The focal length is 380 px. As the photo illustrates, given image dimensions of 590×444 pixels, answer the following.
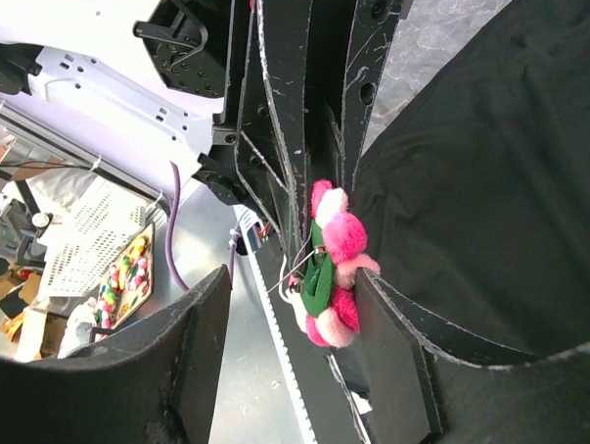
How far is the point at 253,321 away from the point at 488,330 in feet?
0.963

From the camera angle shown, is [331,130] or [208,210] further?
[208,210]

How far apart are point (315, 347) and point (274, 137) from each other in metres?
0.287

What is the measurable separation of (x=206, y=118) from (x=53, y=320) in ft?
7.766

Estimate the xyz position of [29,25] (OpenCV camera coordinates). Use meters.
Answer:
(-0.218, -0.161, 0.313)

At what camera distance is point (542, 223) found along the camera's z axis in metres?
0.307

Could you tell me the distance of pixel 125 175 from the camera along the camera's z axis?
2.593 ft

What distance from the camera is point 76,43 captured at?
313 mm

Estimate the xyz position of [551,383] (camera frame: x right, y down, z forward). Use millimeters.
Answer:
(27, 17, 39)

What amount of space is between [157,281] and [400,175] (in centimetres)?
50.5

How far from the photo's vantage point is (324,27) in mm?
164

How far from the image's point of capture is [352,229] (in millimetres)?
138

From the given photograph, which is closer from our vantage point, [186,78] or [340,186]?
[340,186]

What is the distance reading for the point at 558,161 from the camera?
1.053ft

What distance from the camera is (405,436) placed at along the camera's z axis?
0.080m

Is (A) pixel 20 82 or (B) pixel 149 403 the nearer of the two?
(B) pixel 149 403

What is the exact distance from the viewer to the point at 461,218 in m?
0.359

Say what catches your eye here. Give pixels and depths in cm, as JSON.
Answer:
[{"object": "brooch", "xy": [334, 267], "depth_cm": 14.7}]
